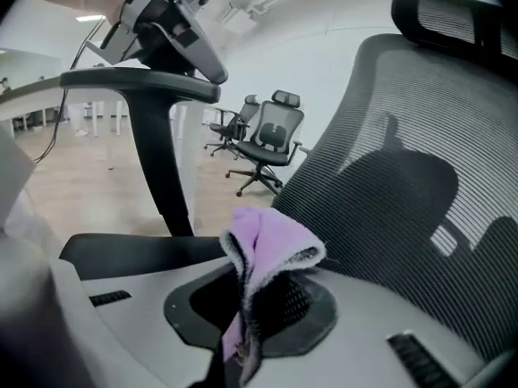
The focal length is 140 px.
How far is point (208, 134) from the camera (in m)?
3.408
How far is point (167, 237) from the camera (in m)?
0.217
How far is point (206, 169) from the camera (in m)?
1.583
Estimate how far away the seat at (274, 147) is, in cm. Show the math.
Real size ≈ 54.8 cm
Opposite edges: (251, 137), (293, 157)
Size in the image = √((293 - 251)² + (157 - 137)²) = 47 px
Depth = focal length · real size / size in the image = 140 · 54.8 / 47 = 163.2 cm
